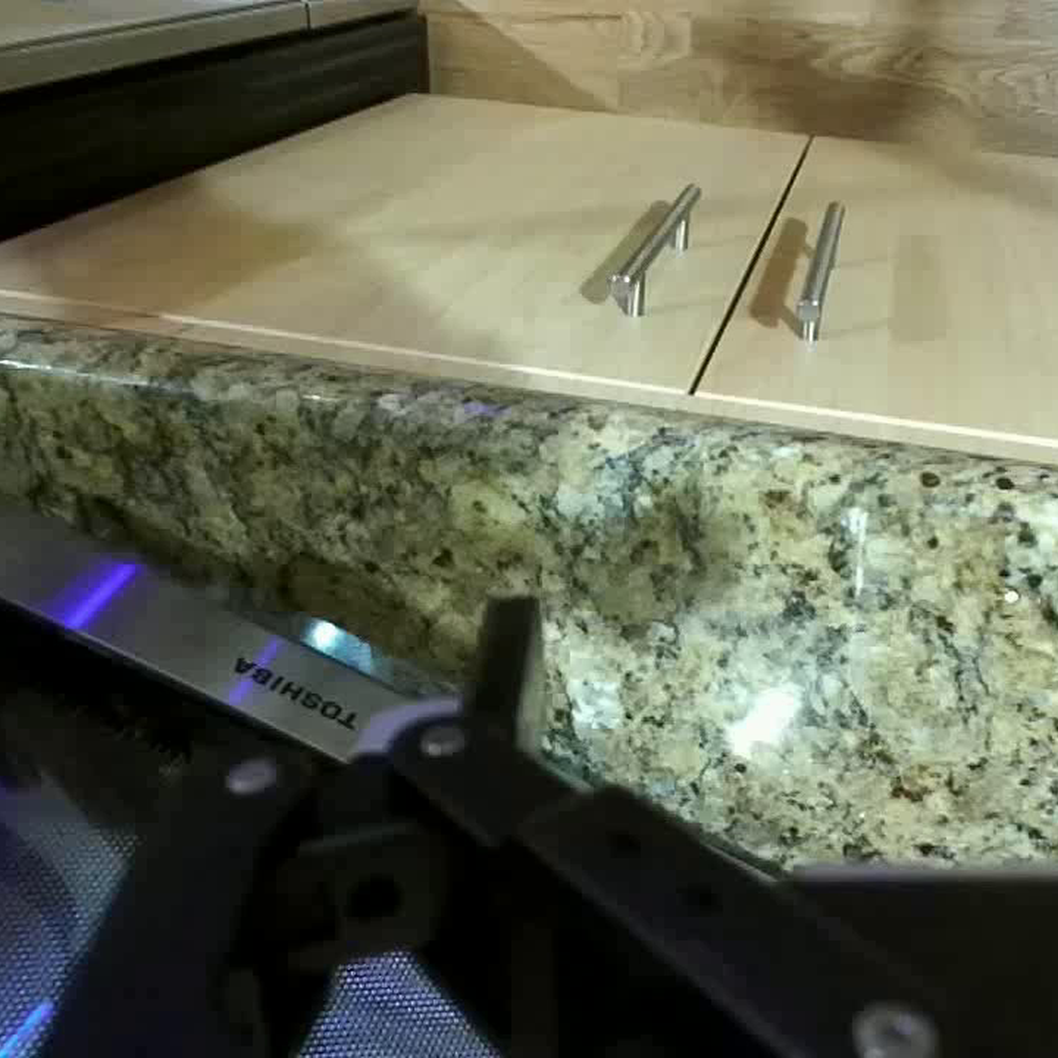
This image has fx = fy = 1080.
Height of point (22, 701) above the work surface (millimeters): 79
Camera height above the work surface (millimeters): 333
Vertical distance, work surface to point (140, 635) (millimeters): 60
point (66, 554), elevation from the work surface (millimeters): 40
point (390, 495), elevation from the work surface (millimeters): 0
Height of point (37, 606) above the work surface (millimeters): 70
